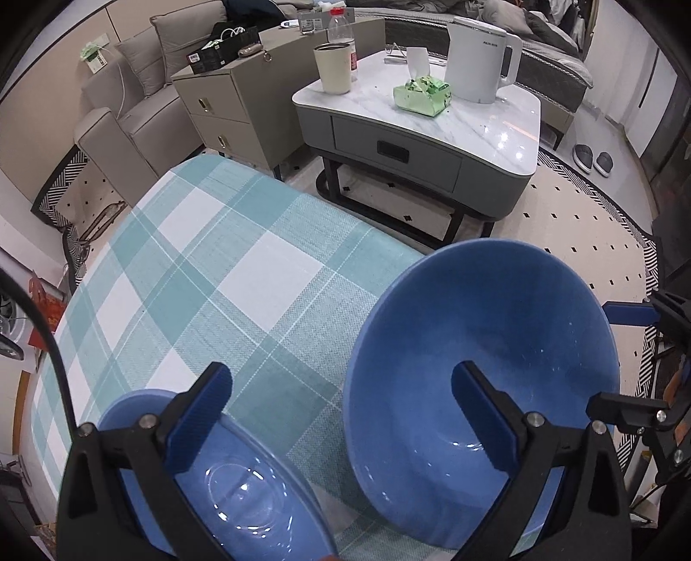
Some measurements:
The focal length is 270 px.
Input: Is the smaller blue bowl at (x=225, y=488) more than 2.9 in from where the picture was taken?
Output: yep
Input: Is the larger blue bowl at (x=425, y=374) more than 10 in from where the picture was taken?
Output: nope
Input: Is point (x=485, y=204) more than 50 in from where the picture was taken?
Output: nope
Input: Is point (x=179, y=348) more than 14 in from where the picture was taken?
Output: nope
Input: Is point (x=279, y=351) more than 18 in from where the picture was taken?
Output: nope
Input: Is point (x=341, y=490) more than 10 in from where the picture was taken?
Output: nope
